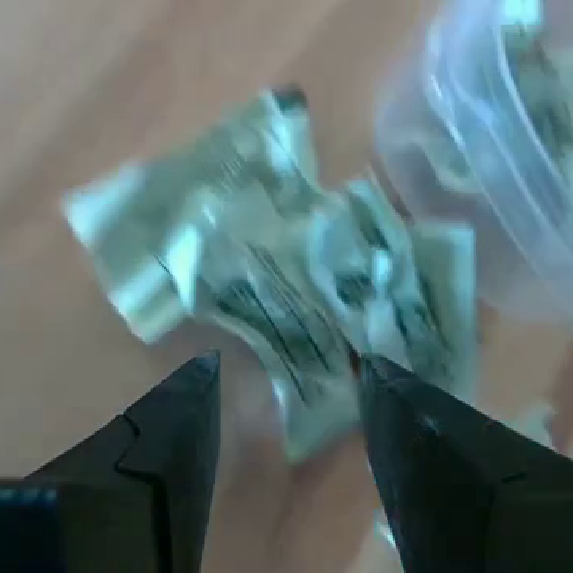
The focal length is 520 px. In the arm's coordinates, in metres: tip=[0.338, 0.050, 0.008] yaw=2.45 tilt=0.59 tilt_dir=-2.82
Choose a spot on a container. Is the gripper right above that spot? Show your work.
Container: pixel (556, 276)
Going straight down, the gripper lands at: (298, 381)
Offset right in the picture ≈ 0.086 m
Offset up in the picture ≈ 0.028 m
Picture right, in the arm's axes = (cos(yaw), sin(yaw)) = (cos(2.45), sin(2.45)) = (-0.770, 0.638)
Picture up, in the arm's axes = (-sin(yaw), cos(yaw)) = (-0.638, -0.770)
Move = offset right * picture right + offset up * picture up = 0.086 * (-0.770, 0.638) + 0.028 * (-0.638, -0.770) = (-0.084, 0.033) m
New position = tip + move = (0.338, 0.050) + (-0.084, 0.033) = (0.254, 0.083) m
Distance to move = sqrt((-0.084)^2 + 0.033^2) = 0.090 m
Lined up (within 0.02 m)? 0.090 >= 0.02, so no
